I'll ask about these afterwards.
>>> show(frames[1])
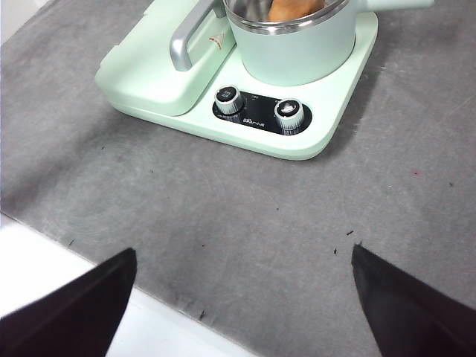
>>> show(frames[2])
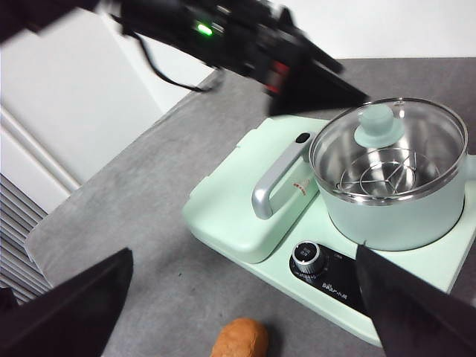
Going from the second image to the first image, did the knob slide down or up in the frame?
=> up
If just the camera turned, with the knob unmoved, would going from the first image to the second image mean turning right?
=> no
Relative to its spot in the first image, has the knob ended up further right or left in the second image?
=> right
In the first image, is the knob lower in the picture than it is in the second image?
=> no
